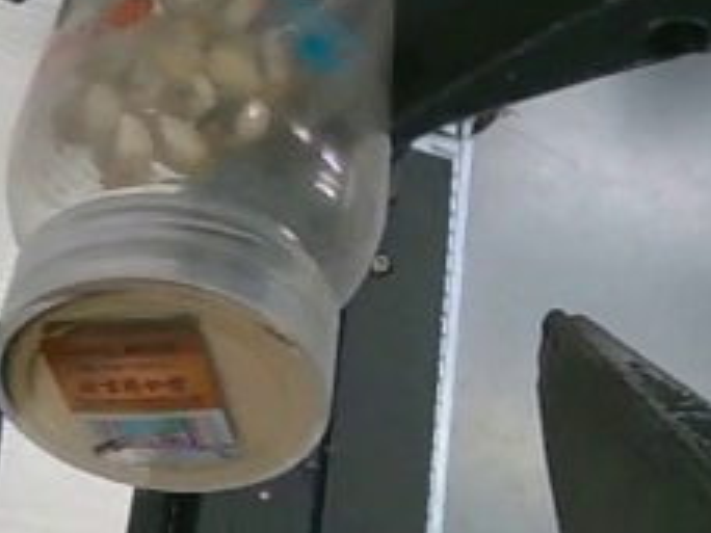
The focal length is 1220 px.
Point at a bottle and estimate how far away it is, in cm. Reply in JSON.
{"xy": [201, 151], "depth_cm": 14.5}
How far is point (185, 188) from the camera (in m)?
0.142
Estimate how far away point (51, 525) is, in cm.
49.5
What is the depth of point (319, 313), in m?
0.142
